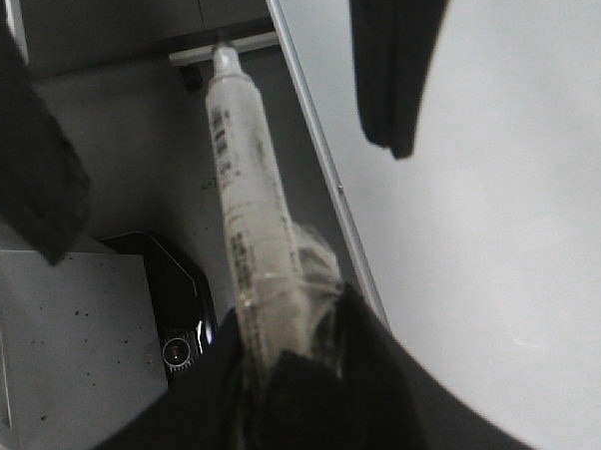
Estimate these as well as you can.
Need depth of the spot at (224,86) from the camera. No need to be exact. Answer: 0.13m
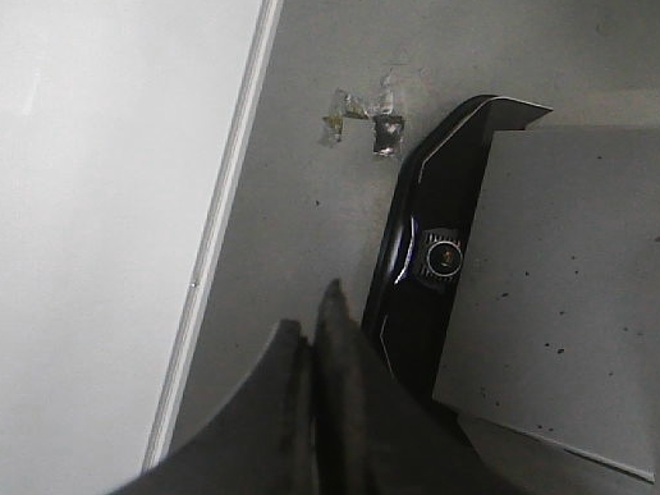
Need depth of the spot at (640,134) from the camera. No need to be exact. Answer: 0.61m
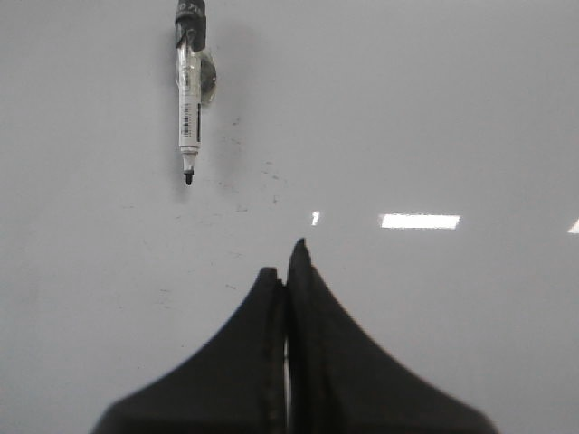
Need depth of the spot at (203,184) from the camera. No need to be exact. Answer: 0.33m
